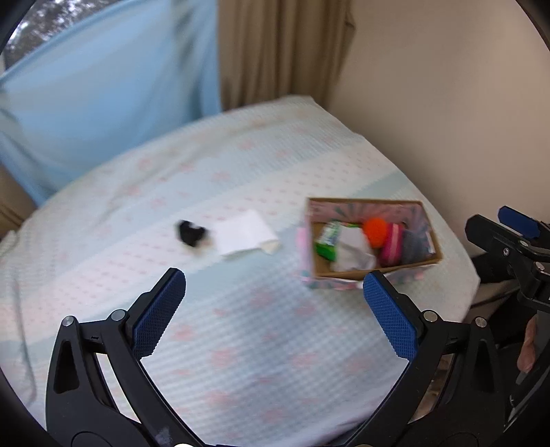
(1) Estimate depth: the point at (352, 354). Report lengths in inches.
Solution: 13.6 in.
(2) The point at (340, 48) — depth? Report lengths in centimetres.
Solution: 70.5 cm.
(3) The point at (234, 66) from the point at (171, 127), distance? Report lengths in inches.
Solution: 17.3 in.
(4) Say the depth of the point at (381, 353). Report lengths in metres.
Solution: 0.339 m.
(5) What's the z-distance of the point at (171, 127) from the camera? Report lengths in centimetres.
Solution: 88.8 cm.
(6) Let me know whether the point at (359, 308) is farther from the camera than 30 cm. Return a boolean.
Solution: True
